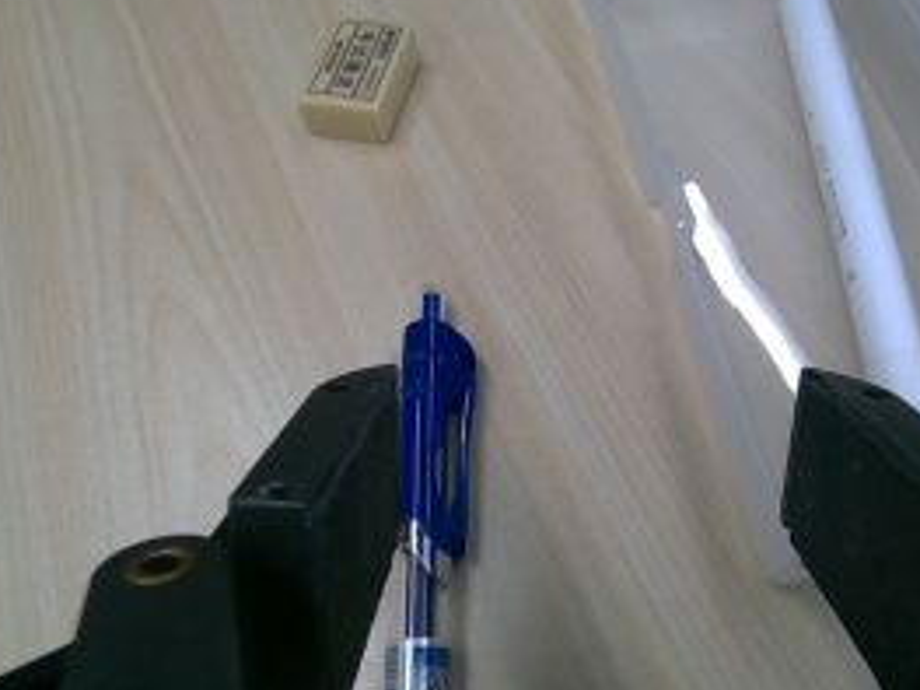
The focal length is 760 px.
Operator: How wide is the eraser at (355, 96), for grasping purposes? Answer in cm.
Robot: 2 cm
